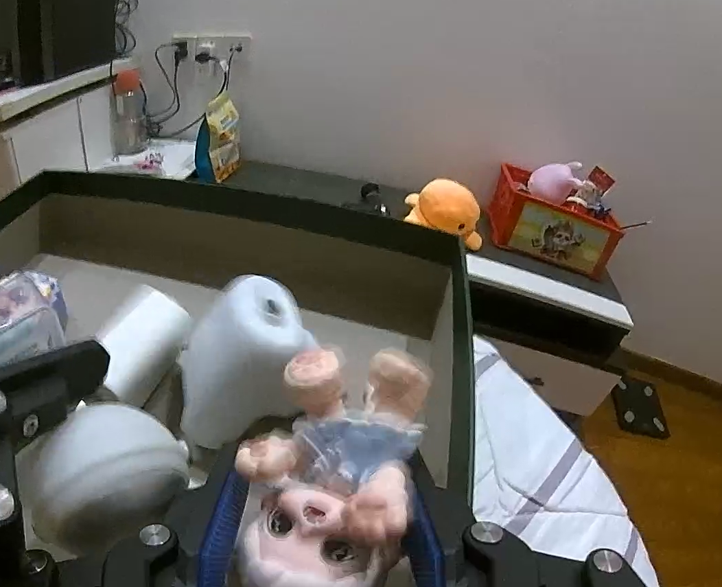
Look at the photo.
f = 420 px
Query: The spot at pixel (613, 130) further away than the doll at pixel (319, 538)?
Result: yes
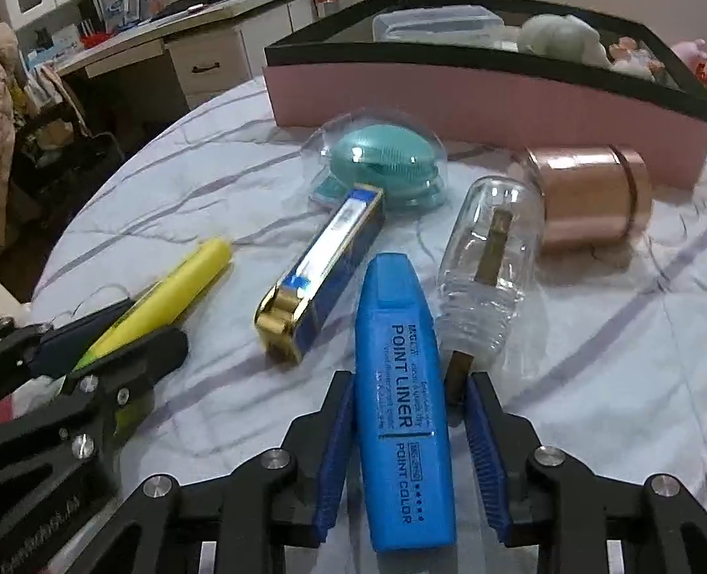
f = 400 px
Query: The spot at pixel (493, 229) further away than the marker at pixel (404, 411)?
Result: yes
